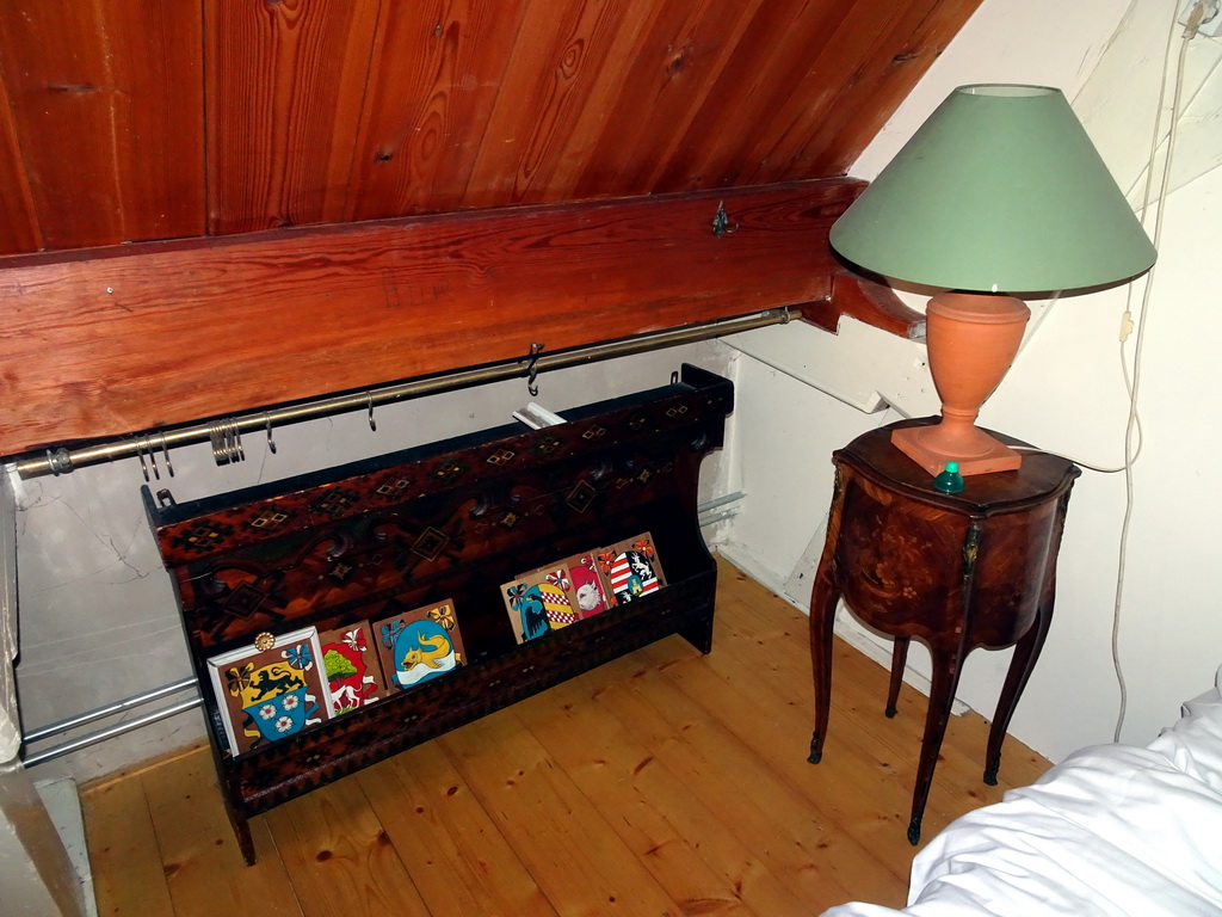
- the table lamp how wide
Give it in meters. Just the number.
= 0.39
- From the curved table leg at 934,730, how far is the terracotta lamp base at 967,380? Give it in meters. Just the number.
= 0.55
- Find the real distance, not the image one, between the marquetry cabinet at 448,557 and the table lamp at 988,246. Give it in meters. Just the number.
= 1.05
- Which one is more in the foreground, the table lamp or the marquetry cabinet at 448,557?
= table lamp
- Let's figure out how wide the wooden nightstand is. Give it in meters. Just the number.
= 0.35
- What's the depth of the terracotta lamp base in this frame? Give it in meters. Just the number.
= 1.66
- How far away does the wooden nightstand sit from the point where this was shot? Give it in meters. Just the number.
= 1.67
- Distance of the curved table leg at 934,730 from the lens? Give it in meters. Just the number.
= 1.77
